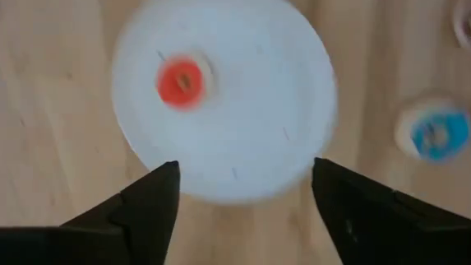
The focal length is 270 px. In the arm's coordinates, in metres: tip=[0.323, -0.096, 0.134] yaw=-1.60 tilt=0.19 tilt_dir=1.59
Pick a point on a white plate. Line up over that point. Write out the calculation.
White plate: at (266, 117)
Where the gripper would land: (260, 89)
Offset right in the picture ~ 0.007 m
Offset up in the picture ~ -0.025 m
Picture right, in the arm's axes = (cos(yaw), sin(yaw)) = (cos(-1.60), sin(-1.60)) = (-0.029, -1.000)
Picture up, in the arm's axes = (-sin(yaw), cos(yaw)) = (1.000, -0.029)
Move = offset right * picture right + offset up * picture up = 0.007 * (-0.029, -1.000) + (-0.025) * (1.000, -0.029) = (-0.025, -0.006) m
Goal = tip + move = (0.323, -0.096) + (-0.025, -0.006) = (0.298, -0.102) m
Distance to move = sqrt((-0.025)**2 + (-0.006)**2) = 0.026 m
Already lined up (within 0.02 m)? 0.026 >= 0.02, so no
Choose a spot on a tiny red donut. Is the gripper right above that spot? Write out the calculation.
Tiny red donut: at (180, 82)
Where the gripper would land: (260, 89)
Offset right in the picture ~ -0.068 m
Offset up in the picture ~ 0.006 m
Picture right, in the arm's axes = (cos(yaw), sin(yaw)) = (cos(-1.60), sin(-1.60)) = (-0.029, -1.000)
Picture up, in the arm's axes = (-sin(yaw), cos(yaw)) = (1.000, -0.029)
Move = offset right * picture right + offset up * picture up = -0.068 * (-0.029, -1.000) + 0.006 * (1.000, -0.029) = (0.008, 0.068) m
Goal = tip + move = (0.323, -0.096) + (0.008, 0.068) = (0.331, -0.028) m
Distance to move = sqrt(0.008**2 + 0.068**2) = 0.068 m
Lined up (within 0.02 m)? 0.068 >= 0.02, so no
